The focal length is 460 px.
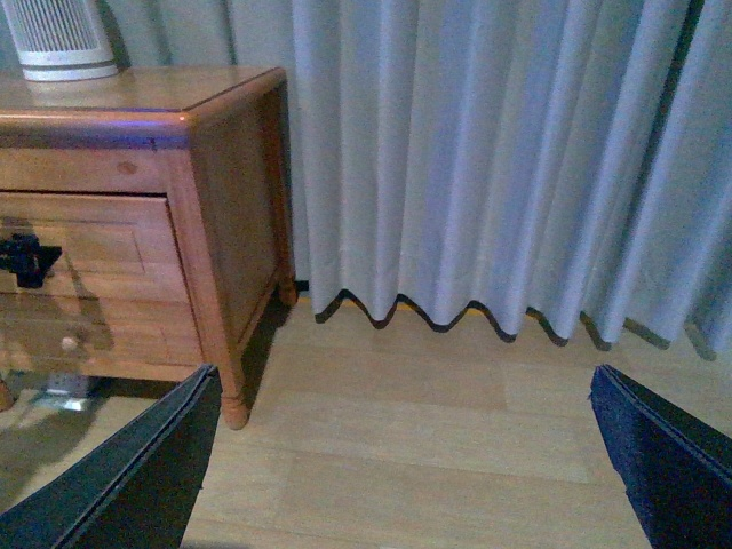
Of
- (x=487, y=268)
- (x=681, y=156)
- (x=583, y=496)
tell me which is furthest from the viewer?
(x=487, y=268)

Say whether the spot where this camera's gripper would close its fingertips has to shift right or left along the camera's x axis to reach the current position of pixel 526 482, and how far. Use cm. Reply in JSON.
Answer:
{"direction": "right", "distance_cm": 22.6}

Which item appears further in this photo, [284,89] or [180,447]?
[284,89]

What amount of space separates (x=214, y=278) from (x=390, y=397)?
0.396 meters

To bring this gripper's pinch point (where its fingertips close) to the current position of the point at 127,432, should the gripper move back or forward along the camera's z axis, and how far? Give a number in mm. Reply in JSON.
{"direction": "back", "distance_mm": 24}

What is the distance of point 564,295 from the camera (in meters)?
0.858

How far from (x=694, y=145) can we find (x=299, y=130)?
2.117 feet

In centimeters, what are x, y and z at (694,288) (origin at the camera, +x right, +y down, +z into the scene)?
(60.7, 1.6, 83.3)

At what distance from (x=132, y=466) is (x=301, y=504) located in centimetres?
63.6

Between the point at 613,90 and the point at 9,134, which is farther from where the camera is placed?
the point at 613,90

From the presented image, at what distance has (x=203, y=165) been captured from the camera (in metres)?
0.505

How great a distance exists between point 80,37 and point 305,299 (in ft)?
2.056

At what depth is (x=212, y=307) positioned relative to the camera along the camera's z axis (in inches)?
22.73

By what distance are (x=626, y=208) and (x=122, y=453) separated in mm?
890

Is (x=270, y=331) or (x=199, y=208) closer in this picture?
(x=199, y=208)

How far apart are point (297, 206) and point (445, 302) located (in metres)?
0.349

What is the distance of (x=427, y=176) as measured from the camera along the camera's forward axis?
0.829m

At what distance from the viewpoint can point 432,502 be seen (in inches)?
25.06

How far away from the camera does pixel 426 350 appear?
0.907 meters

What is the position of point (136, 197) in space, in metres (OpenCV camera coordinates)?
(-0.261, -0.094, 0.516)

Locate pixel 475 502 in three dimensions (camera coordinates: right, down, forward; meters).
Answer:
(0.153, 0.313, 0.636)

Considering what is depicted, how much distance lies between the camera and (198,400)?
8.8 centimetres

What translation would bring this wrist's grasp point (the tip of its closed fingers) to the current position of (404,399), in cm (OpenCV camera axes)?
(5.9, 18.8, 70.0)

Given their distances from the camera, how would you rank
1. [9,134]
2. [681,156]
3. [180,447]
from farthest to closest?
[681,156] > [9,134] > [180,447]

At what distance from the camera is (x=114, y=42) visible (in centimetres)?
77.5

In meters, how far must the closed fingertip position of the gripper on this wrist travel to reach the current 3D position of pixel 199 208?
0.462

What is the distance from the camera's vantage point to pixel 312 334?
3.110 feet
